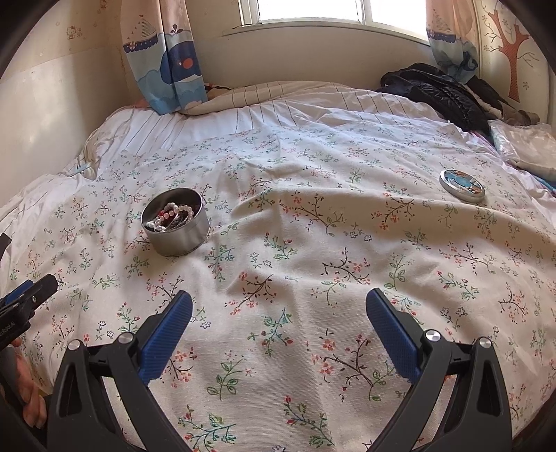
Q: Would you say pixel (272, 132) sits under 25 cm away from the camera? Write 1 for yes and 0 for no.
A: 0
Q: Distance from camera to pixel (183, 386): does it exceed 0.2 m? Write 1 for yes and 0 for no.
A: 0
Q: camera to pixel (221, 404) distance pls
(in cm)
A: 12 cm
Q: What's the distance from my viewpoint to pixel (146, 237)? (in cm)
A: 30 cm
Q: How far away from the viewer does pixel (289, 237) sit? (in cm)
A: 26 cm
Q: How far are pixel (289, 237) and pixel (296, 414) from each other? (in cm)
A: 19 cm
